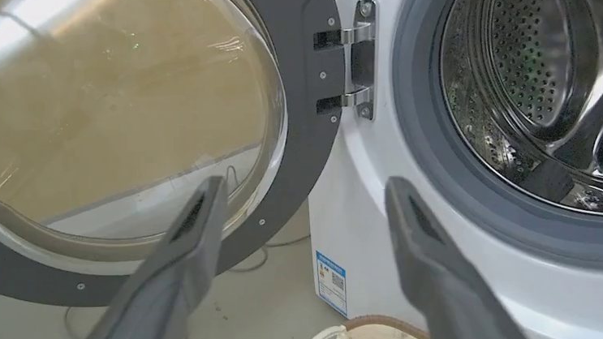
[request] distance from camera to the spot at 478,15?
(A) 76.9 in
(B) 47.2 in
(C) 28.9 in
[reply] C
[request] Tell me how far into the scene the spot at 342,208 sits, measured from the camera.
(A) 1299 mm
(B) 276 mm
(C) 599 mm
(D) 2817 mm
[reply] C
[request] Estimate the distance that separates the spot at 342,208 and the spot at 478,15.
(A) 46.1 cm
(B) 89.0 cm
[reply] A
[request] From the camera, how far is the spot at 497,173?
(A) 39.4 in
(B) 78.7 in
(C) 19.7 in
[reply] C
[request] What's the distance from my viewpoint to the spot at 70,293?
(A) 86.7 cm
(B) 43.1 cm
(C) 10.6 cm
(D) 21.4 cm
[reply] B
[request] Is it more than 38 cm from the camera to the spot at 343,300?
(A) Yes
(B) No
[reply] A
